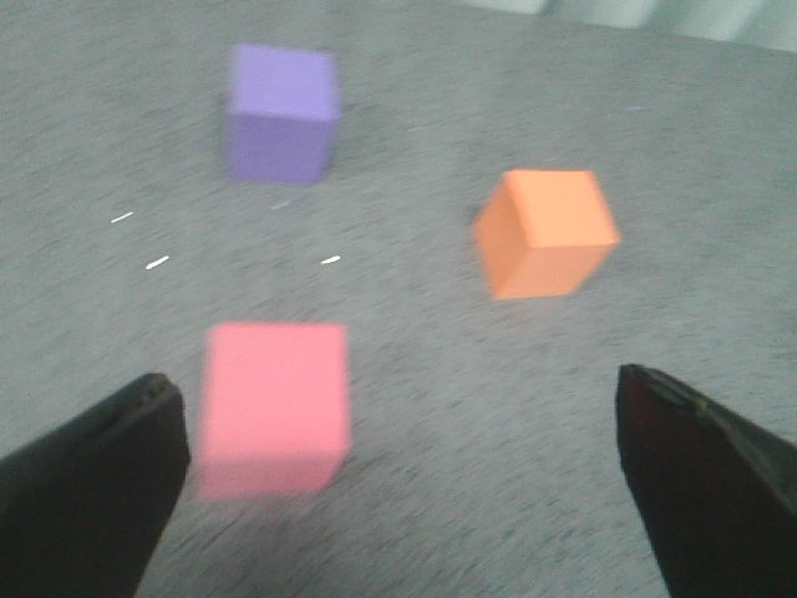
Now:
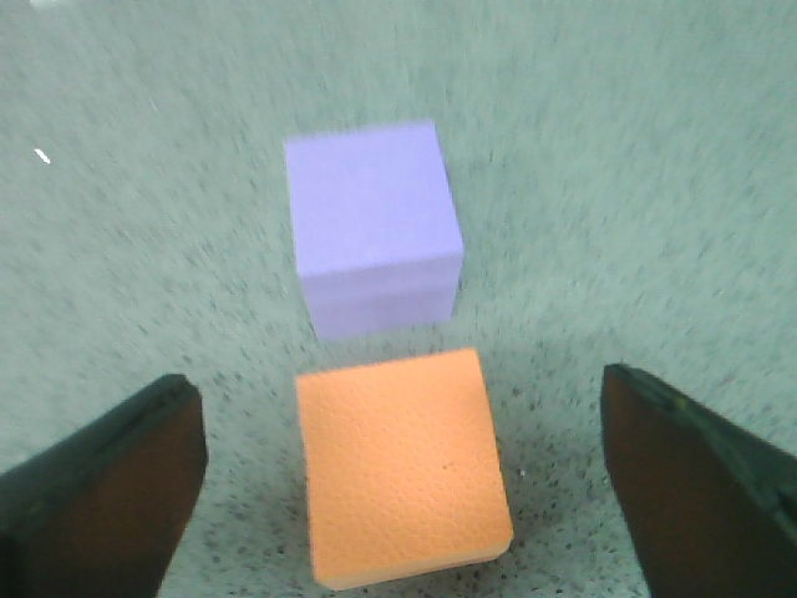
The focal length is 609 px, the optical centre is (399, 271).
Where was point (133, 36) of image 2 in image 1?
out of view
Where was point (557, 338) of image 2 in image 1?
[376, 205]
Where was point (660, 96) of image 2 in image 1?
[462, 90]
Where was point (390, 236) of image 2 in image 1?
[283, 103]
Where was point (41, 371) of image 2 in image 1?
[18, 165]
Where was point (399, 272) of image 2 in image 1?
[286, 126]
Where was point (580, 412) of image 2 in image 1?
[384, 244]
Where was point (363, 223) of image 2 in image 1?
[267, 94]
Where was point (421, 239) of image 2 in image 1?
[302, 109]
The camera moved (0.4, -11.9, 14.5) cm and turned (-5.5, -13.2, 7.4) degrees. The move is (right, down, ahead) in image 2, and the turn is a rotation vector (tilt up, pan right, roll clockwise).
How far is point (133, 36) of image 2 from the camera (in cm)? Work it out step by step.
In image 1: out of view, so can't triangulate
Depth ≈ 35.5 cm
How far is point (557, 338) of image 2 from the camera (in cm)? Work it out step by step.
In image 1: (376, 205)
Lens distortion: small
Without the rotation = (376, 205) rotated by (5.5, 13.2, -7.4) degrees = (506, 138)
Shift in y = 138 - 338 = -200 px
Pixels from centre = 138 - 271 = -133 px
Depth = (focal length × move down - pixels from centre × move ahead) / shift = (609 × (-11.9) - (-133) × 14.5) / (-200) = (-7247.1 - (-1928.5)) / (-200) = -5318.6 / (-200) = 26.6 cm
